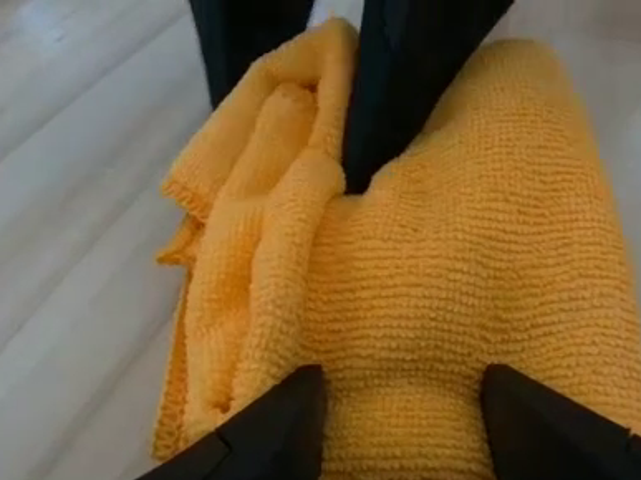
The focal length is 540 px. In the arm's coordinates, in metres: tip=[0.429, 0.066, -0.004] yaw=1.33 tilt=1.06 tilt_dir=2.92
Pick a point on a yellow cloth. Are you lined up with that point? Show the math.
Yellow cloth: at (439, 275)
Where the gripper would land if lowered vertically: (415, 396)
Gap right in the image ≈ 0.005 m
Gap up in the image ≈ 0.016 m
Image right, in the arm's axes = (cos(yaw), sin(yaw)) = (cos(1.33), sin(1.33)) = (0.238, 0.971)
Image up, in the arm's axes = (-sin(yaw), cos(yaw)) = (-0.971, 0.238)
Move = gap right · image right + gap up · image up = 0.005 · (0.238, 0.971) + 0.016 · (-0.971, 0.238) = (-0.014, 0.009) m
Target = tip + move = (0.429, 0.066) + (-0.014, 0.009) = (0.415, 0.075) m
Distance to move = √((-0.014)² + 0.009²) = 0.017 m
Lined up (within 0.02 m)? 0.017 < 0.02, so yes
